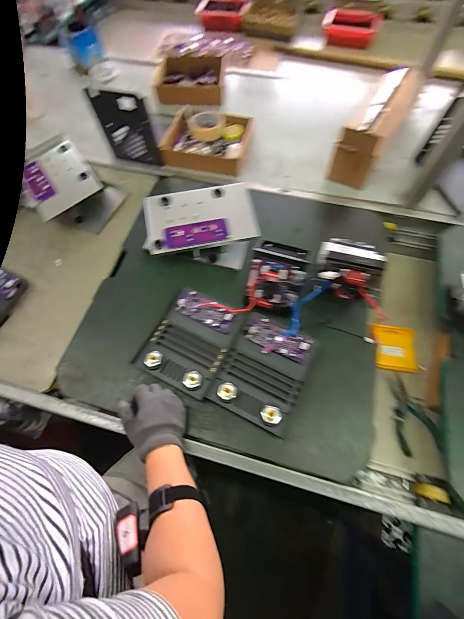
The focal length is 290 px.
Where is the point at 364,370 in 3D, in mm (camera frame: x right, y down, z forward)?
(251, 115, 554)

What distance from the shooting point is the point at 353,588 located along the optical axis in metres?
0.809

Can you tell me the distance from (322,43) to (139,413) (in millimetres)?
1654

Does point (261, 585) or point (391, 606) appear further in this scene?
point (261, 585)

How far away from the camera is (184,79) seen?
972mm

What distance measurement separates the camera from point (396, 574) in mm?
793

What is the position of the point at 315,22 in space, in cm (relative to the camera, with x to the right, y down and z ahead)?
(37.7, -129.8, 132.3)

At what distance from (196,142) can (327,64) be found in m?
0.836

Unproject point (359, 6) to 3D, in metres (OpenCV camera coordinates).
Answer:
(0.581, -1.381, 1.333)

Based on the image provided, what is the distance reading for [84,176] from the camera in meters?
0.732

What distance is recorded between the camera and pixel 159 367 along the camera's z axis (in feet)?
1.785

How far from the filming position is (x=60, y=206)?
0.690 meters

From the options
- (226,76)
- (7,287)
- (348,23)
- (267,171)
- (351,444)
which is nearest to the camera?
(351,444)

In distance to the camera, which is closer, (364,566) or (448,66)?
(364,566)

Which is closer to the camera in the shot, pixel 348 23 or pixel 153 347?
pixel 153 347

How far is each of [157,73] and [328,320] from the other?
3.626 ft

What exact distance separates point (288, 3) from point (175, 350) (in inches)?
68.12

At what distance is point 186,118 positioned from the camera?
2.776ft

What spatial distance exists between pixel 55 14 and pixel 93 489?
1.857 metres

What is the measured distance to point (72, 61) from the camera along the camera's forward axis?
1117 mm

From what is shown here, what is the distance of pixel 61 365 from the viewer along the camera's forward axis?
1.920 ft

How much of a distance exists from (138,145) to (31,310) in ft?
1.651

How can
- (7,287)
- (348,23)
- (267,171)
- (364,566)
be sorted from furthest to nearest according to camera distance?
1. (348,23)
2. (364,566)
3. (267,171)
4. (7,287)
